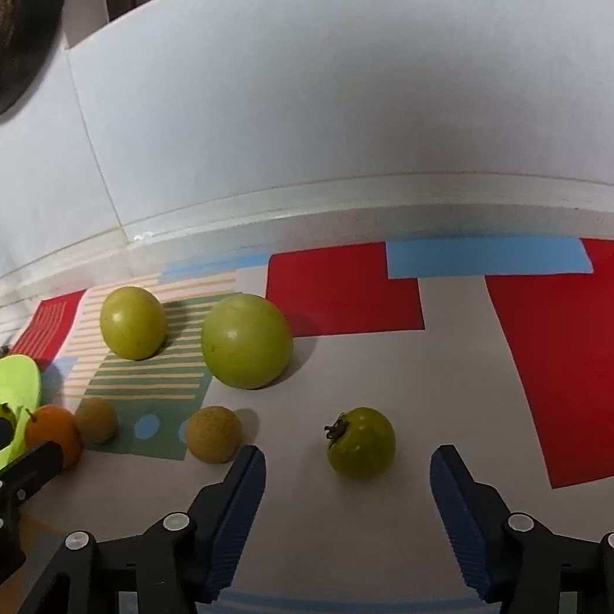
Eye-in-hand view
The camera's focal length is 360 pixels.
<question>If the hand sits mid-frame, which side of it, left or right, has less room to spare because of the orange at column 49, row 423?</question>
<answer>Left</answer>
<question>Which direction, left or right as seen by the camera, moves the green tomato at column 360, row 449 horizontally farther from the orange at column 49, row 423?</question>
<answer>Right</answer>
